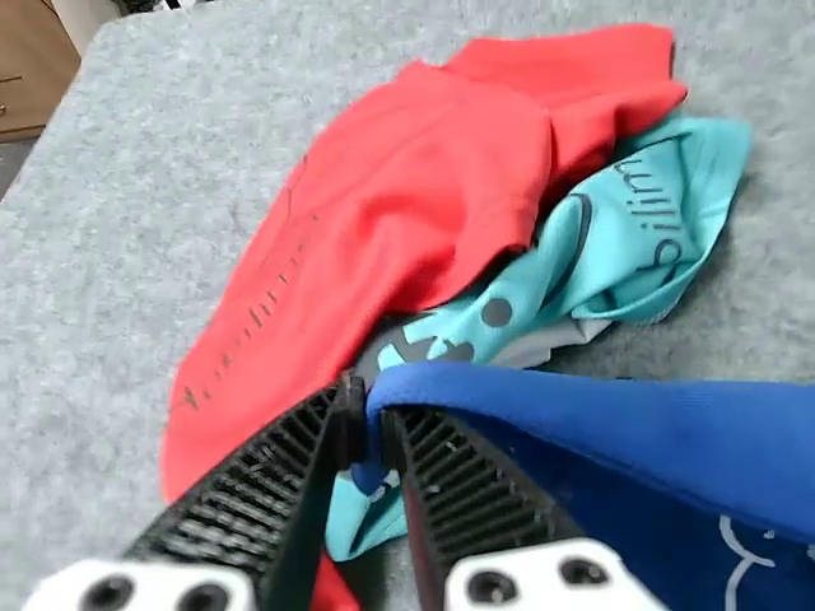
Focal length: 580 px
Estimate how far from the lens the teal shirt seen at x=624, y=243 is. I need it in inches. 7.3
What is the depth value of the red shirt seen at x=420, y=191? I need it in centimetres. 18.9
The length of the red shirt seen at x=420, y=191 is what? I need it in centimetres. 24.3
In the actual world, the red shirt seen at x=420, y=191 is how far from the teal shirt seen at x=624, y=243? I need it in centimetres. 6.7
